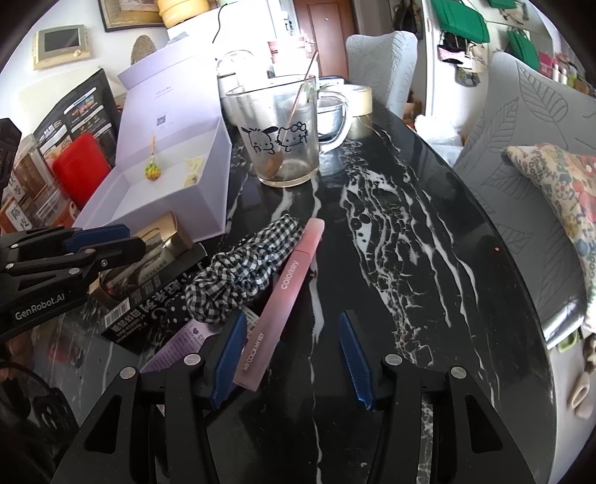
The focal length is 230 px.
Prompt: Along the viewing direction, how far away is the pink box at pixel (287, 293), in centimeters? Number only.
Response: 13.1

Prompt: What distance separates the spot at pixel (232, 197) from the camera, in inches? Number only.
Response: 9.5

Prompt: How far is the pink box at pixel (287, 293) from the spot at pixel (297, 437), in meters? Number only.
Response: 0.085

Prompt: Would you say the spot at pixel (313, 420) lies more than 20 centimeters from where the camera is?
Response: nope

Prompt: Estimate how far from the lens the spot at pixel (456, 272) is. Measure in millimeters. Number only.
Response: 139

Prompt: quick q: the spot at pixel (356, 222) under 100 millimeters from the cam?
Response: nope

